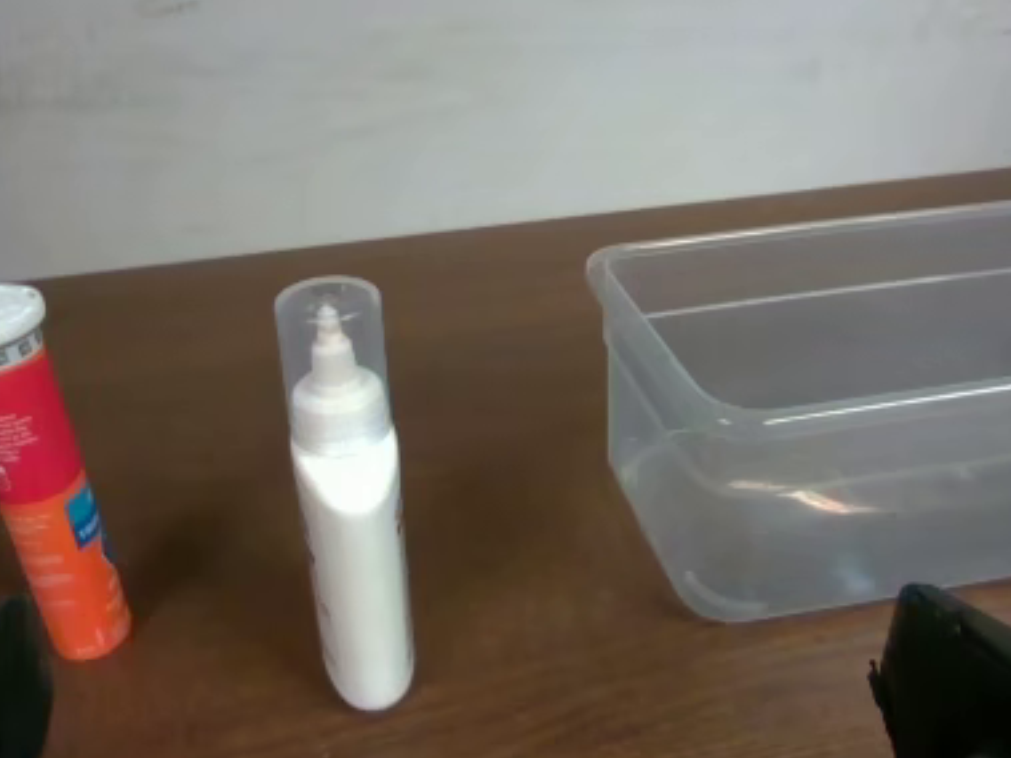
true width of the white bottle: 28 millimeters
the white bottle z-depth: 239 millimeters
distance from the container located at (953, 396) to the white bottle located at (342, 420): 187 millimeters
